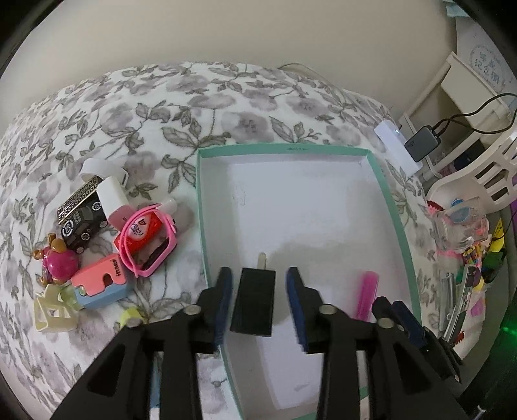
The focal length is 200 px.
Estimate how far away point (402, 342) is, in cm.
5.1
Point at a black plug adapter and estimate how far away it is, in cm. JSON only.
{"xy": [253, 302], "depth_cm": 13.9}
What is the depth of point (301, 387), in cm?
14.8
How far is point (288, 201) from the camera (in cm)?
21.6
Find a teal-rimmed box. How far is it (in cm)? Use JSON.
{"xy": [391, 209], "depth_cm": 21.6}
